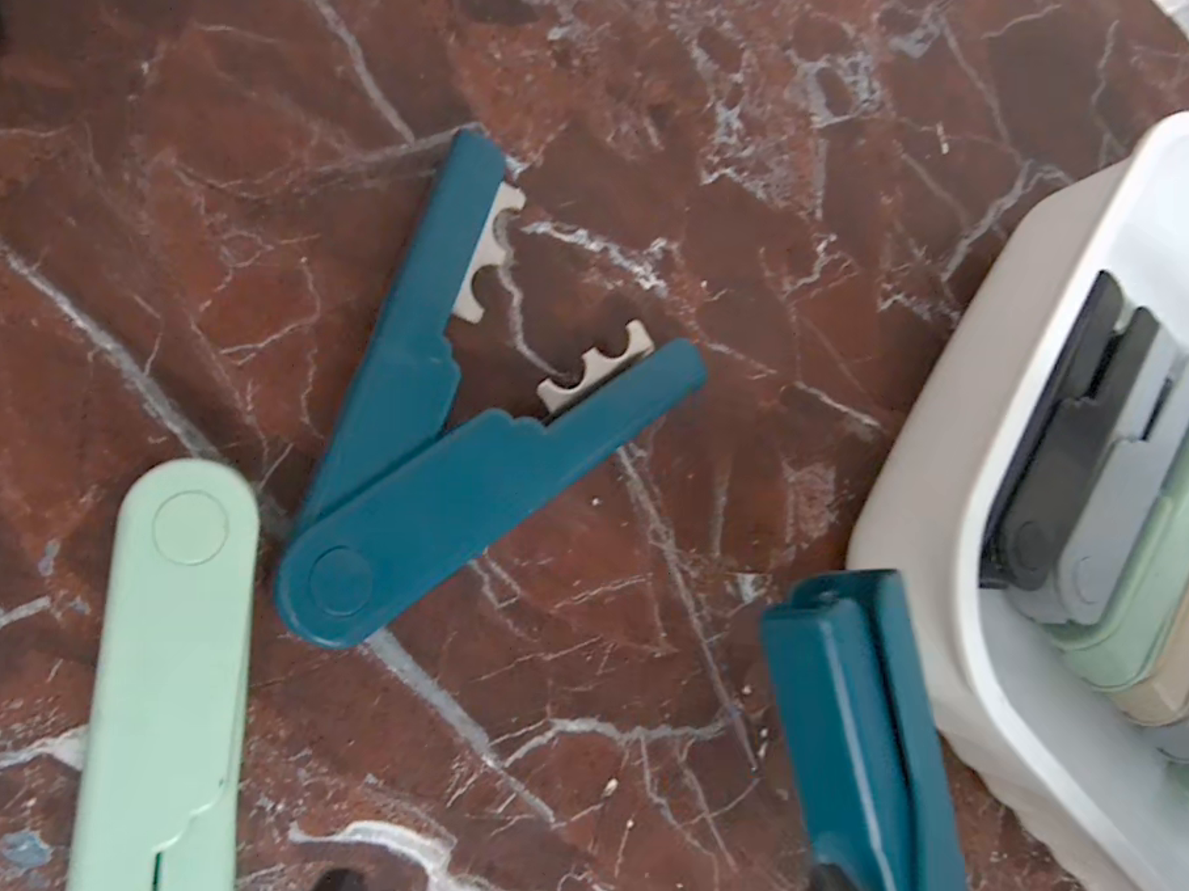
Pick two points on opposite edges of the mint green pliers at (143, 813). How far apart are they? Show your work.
True size ≈ 3.4 cm
Edges: (76, 805), (234, 826)
Apparent size = √((234 - 76)² + (826 - 805)²) = 159 px
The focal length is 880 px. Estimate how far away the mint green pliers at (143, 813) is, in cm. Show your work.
Distance = focal length × true size / apparent size = 880 × 3.4 / 159 = 18.8 cm
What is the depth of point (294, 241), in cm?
25.2
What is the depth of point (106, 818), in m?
0.196
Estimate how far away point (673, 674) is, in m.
0.291
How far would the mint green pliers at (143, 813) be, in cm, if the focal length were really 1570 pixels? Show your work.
Distance = focal length × true size / apparent size = 1570 × 3.4 / 159 = 33.6 cm
